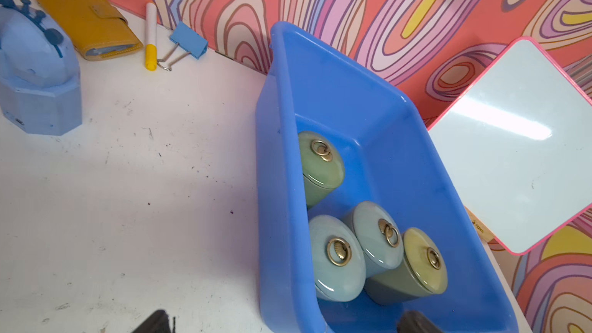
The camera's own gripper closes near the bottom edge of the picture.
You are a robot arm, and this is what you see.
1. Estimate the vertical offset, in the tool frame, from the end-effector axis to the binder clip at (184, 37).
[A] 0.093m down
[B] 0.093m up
B
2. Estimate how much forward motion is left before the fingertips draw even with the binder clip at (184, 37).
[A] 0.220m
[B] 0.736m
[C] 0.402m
C
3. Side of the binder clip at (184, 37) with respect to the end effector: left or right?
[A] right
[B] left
B
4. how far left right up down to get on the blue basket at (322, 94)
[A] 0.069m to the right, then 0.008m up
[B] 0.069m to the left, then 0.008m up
A
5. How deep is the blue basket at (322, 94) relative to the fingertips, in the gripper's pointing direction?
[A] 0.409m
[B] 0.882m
A
